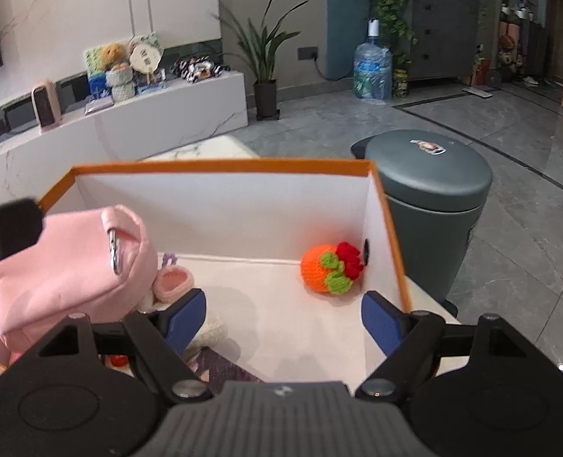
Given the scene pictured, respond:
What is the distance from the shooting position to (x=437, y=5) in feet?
6.03

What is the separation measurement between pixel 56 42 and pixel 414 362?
1795 millimetres

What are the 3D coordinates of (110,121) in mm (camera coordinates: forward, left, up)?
(1262, 783, 483)

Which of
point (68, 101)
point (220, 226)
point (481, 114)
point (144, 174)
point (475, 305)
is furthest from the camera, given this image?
point (481, 114)

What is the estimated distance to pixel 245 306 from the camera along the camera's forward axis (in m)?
0.28

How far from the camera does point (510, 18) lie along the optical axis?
292.8 centimetres

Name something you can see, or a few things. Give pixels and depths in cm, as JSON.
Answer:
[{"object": "dark printed card", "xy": [222, 368], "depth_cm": 19.0}, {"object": "box", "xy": [222, 166], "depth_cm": 25.4}, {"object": "pouch", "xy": [75, 274], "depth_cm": 15.8}, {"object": "grey round bin", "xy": [433, 184], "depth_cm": 44.8}, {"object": "crochet fruit", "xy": [327, 269], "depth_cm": 26.4}, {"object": "small pink knitted toy", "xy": [171, 282], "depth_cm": 20.7}]

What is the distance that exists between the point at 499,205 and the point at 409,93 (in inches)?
58.26

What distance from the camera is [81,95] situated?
1331mm

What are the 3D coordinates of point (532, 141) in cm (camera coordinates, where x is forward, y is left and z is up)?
(156.9, -163.4, 55.5)

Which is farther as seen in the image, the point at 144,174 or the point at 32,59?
the point at 32,59

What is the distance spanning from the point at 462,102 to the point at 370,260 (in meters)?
2.51

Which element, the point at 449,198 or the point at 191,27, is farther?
the point at 191,27

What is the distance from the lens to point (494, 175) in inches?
48.19

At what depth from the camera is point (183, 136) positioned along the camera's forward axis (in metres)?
1.52

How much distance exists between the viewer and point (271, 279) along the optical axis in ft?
0.99

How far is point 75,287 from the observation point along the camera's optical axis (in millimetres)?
152

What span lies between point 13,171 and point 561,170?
2800 millimetres
